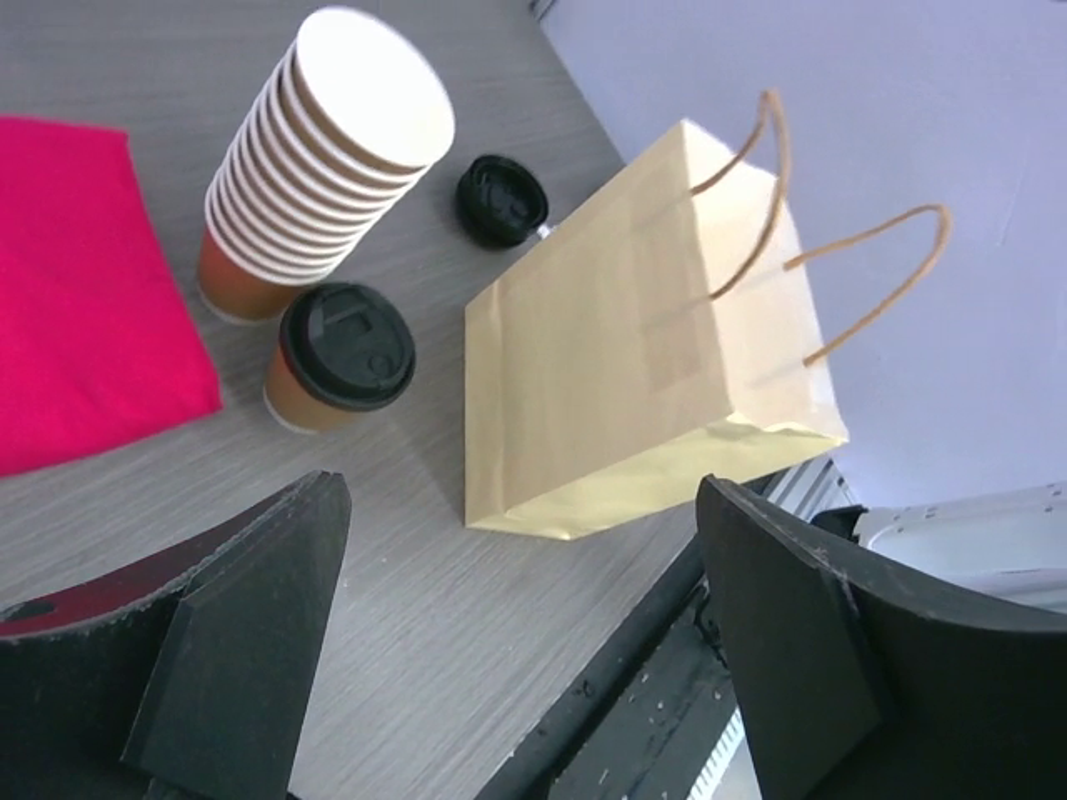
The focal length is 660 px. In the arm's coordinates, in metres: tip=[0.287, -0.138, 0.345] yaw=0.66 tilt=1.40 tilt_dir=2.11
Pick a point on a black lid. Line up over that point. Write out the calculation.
Black lid: at (345, 340)
Spot straight below the gripper: (204, 644)
Gap right in the picture ≈ 0.026 m
Gap up in the picture ≈ 0.170 m
Picture right, in the arm's axes = (cos(yaw), sin(yaw)) = (cos(0.66), sin(0.66)) = (0.790, 0.613)
Picture up, in the arm's axes = (-sin(yaw), cos(yaw)) = (-0.613, 0.790)
Move = gap right × picture right + gap up × picture up = 0.026 × (0.790, 0.613) + 0.170 × (-0.613, 0.790) = (-0.084, 0.150) m
Target = tip + move = (0.287, -0.138) + (-0.084, 0.150) = (0.203, 0.012) m
Distance to move = √((-0.084)² + 0.150²) = 0.172 m
Lined up to begin with (within 0.02 m)? 0.172 ≥ 0.02, so no
